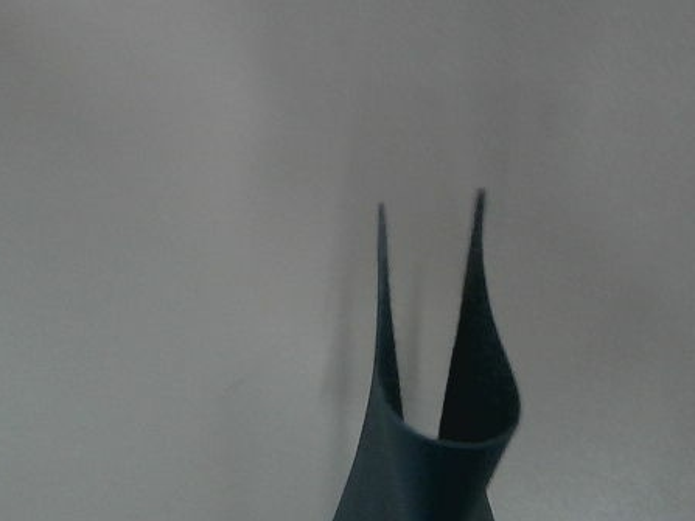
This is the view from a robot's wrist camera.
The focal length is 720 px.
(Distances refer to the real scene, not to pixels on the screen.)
The straight-line distance between the spot at pixel (689, 437) and the spot at pixel (485, 243) is 12.3 cm.
The camera sees the spot at pixel (325, 417) at a depth of 35.3 cm.
Seen from the camera, the spot at pixel (689, 437) lies at a depth of 31.4 cm.
Judging by eye, the spot at pixel (560, 246) is 30.5 cm from the camera.
In camera coordinates, the spot at pixel (669, 255) has a depth of 29.5 cm.
